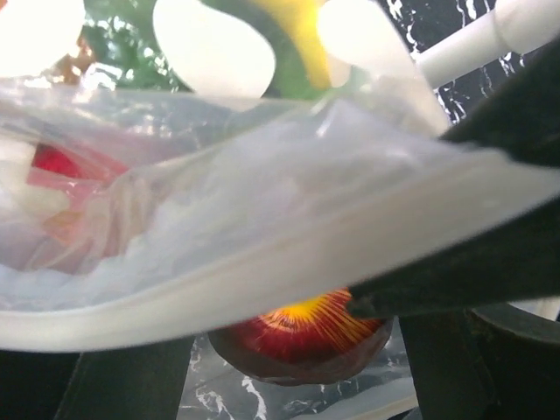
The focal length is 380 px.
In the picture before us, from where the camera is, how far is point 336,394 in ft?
0.808

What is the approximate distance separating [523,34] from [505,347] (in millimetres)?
188

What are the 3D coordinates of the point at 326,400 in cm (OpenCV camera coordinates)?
(3.1, 12.4, 24.3)

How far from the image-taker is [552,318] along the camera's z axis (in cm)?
33.3

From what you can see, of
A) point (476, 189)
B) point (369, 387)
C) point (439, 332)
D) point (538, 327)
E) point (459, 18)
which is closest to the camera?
point (476, 189)

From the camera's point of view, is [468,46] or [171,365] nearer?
[171,365]

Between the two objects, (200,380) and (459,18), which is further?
(459,18)

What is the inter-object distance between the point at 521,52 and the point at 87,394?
0.788 feet

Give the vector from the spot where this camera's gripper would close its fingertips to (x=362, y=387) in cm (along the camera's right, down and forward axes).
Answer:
(5.0, 10.3, 10.7)

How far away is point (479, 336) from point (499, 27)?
18.6cm

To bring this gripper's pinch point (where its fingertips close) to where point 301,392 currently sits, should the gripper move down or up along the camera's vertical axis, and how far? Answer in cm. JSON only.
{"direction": "down", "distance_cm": 9.6}

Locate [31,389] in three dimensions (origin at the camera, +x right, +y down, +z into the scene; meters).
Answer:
(-0.037, 0.027, 0.057)

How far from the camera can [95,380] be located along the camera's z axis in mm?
73

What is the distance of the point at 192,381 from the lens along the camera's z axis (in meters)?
0.212

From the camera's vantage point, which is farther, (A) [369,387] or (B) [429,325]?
(A) [369,387]

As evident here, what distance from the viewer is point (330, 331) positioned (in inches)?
3.15

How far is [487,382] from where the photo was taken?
0.070 meters

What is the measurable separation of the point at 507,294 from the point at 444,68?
0.230m

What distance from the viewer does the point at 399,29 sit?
1.057 ft

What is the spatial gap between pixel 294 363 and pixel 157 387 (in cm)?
4.4

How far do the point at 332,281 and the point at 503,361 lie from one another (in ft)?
0.137

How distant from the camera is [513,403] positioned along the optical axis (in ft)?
0.202

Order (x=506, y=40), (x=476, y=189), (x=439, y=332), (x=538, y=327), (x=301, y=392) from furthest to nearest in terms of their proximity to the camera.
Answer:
(x=301, y=392) > (x=506, y=40) > (x=439, y=332) > (x=538, y=327) > (x=476, y=189)

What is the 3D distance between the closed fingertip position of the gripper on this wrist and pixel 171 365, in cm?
6.0

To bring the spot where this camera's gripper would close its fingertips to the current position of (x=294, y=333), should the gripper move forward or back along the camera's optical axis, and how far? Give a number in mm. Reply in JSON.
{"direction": "back", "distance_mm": 69}

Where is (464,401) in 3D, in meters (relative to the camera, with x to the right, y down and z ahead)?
(0.041, 0.043, 0.080)

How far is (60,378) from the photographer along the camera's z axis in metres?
0.063
